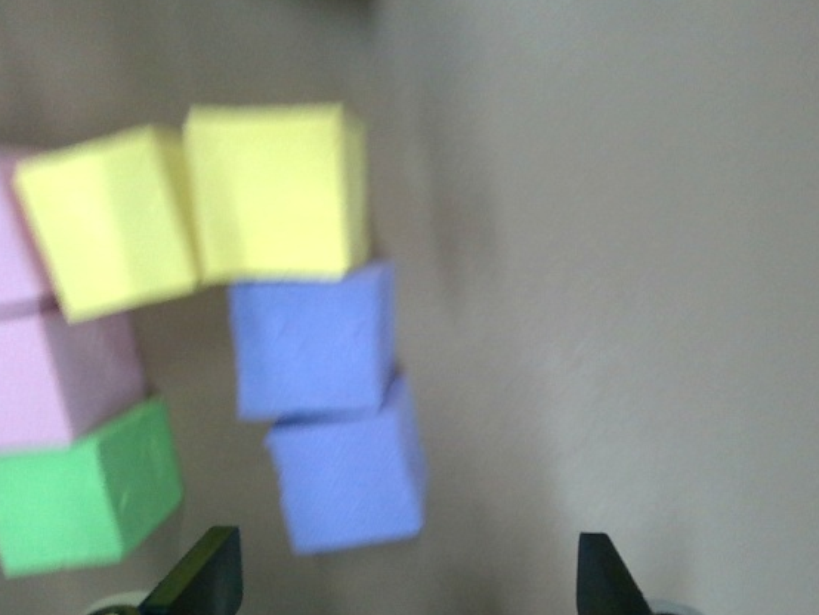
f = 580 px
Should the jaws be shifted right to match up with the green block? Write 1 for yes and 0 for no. 0
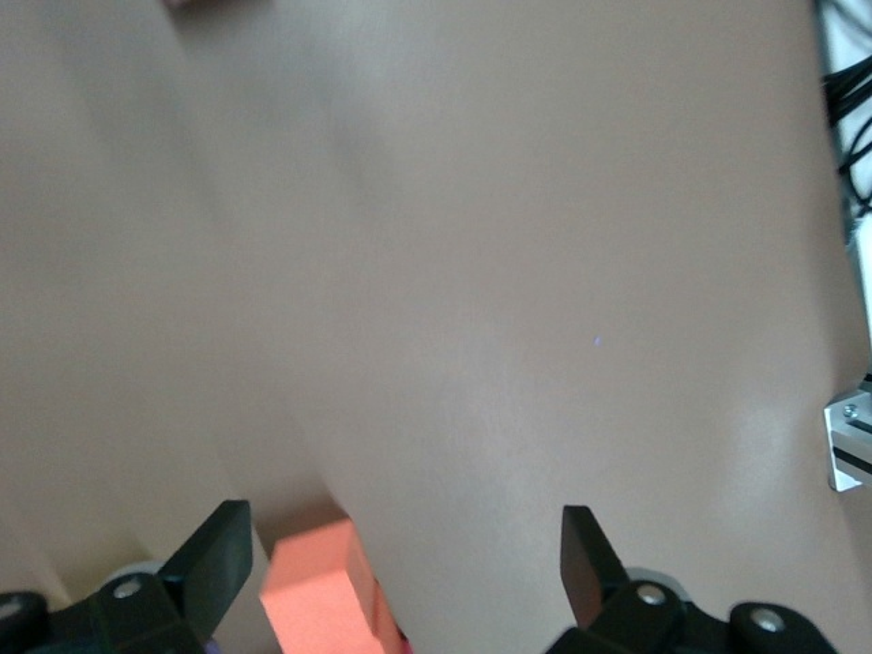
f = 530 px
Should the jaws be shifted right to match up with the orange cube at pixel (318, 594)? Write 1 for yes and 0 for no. 0
